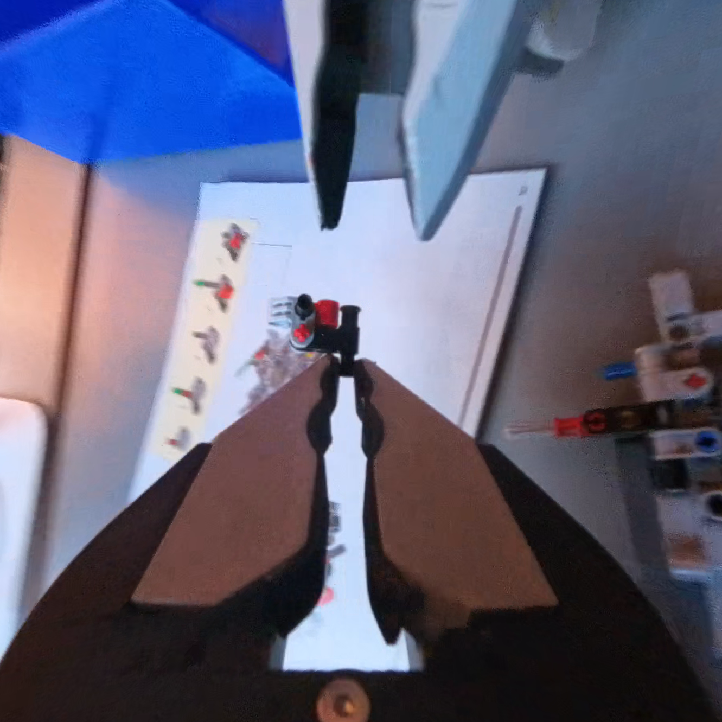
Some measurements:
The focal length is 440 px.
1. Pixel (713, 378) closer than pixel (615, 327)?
yes
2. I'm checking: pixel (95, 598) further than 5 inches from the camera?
no
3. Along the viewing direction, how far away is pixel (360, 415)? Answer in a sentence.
The distance between the lens and pixel (360, 415) is 5.1 inches.
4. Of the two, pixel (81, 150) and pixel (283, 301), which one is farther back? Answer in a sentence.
From the camera's viewpoint, the farther of pixel (81, 150) and pixel (283, 301) is pixel (81, 150).
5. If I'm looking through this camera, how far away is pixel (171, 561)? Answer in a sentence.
The distance between the lens and pixel (171, 561) is 2.6 inches.
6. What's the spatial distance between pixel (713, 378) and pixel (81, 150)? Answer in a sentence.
The vector from pixel (713, 378) to pixel (81, 150) has a length of 16.2 inches.
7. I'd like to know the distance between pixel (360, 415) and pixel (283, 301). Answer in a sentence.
Pixel (283, 301) lies at a distance from pixel (360, 415) of about 1.8 inches.
